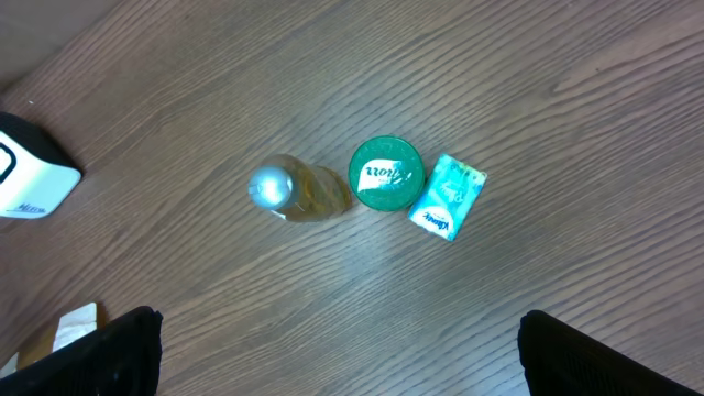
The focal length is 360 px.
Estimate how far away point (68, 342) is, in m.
0.446
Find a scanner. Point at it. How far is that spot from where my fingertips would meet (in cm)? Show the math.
Where the fingertips would meet: pixel (348, 327), depth ≈ 9.5 cm
Scanner: pixel (26, 171), depth ≈ 40.0 cm
Ahead = object depth − fingertip depth = 40.0 − 9.5 = 30.5 cm
Right of the fingertips ≈ -36.5 cm
Down from the fingertips ≈ -6.4 cm
Straight-line distance = √(ahead² + right² + down²) = √(30.5² + (-36.5)² + (-6.4)²) = 48.0 cm
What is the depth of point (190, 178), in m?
0.429
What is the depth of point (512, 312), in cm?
36.1
